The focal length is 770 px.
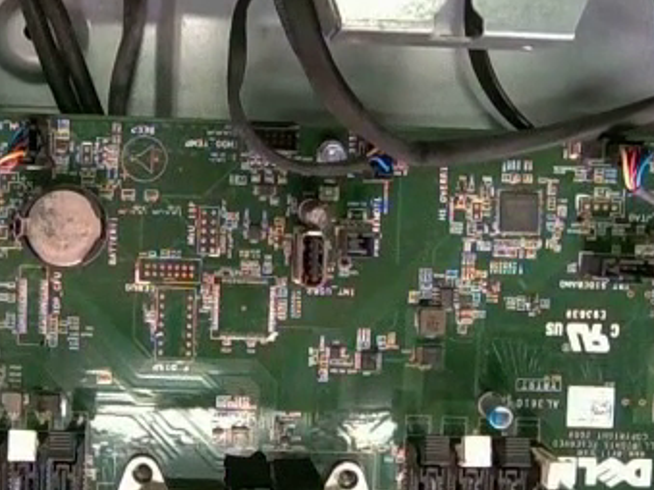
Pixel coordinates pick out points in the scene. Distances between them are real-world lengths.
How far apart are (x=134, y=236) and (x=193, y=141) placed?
1.19 inches

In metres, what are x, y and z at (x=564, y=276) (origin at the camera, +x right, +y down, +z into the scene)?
(0.064, 0.008, 0.220)

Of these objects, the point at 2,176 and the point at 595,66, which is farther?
the point at 595,66

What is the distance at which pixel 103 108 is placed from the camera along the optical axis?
0.692 feet

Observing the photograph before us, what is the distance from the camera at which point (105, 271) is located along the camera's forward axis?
20.1 cm

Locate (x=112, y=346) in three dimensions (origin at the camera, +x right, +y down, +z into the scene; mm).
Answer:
(-58, 28, 203)

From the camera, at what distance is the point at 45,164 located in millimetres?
195

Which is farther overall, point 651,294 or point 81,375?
point 651,294

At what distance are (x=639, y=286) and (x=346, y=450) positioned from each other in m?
0.092

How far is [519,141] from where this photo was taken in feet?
0.675

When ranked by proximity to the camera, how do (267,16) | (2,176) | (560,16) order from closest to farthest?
(560,16) → (2,176) → (267,16)

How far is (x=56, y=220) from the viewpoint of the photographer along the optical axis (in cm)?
19.2

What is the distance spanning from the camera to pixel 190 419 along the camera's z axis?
20.8cm

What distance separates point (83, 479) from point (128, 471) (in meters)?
0.012

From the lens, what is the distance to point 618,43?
0.230 metres

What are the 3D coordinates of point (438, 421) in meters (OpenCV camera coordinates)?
(0.030, 0.048, 0.218)

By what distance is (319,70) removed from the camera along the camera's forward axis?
14.1 cm

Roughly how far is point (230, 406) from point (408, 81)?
10.4 centimetres

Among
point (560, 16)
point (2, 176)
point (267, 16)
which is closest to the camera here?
point (560, 16)

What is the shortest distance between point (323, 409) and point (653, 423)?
0.301ft

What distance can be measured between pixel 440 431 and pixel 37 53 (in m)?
0.154

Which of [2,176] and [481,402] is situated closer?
[2,176]

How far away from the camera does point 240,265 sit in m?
0.207
